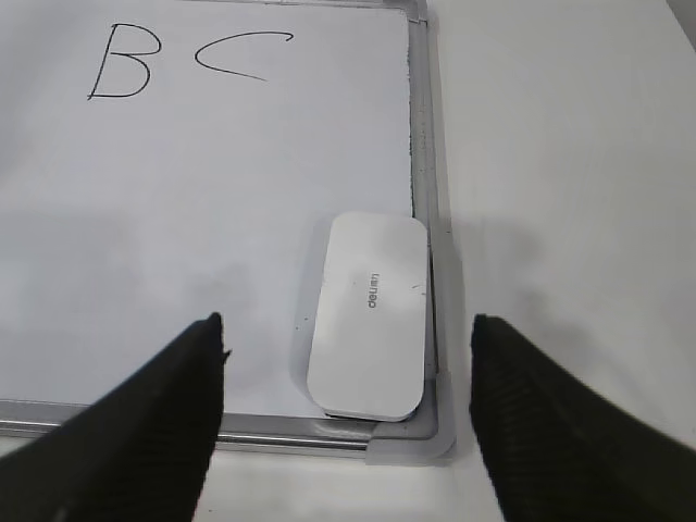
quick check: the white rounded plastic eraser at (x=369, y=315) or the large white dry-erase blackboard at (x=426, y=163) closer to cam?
the white rounded plastic eraser

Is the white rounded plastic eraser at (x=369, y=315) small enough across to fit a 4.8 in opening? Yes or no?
yes

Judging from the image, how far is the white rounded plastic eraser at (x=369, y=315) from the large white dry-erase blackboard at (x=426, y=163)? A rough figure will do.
~17 cm

